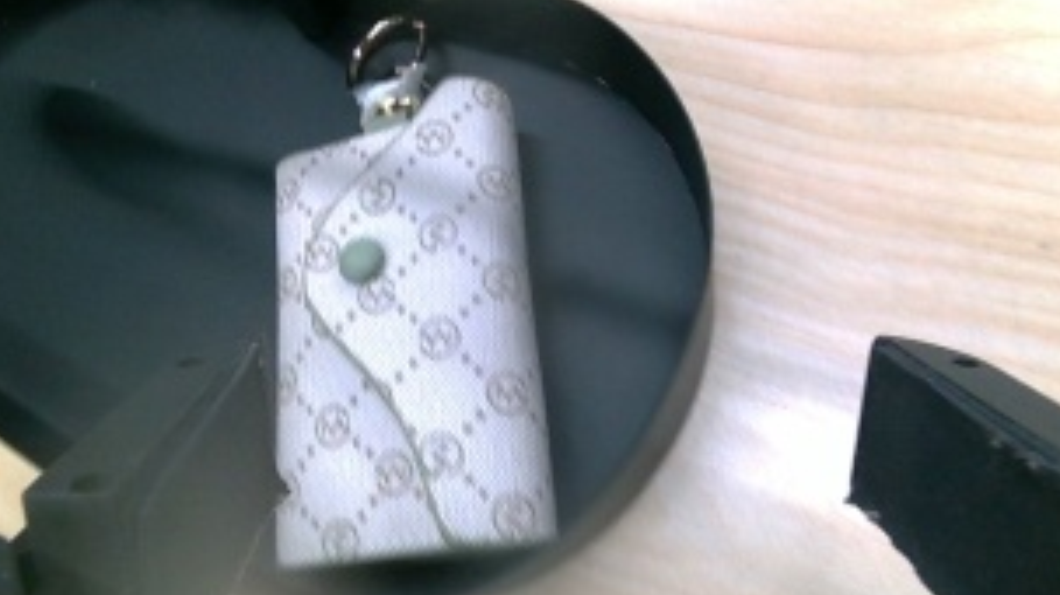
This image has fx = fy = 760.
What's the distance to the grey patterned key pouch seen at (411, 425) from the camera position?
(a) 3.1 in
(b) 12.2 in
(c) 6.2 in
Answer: c
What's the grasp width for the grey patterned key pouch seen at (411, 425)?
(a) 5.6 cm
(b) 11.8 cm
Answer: a
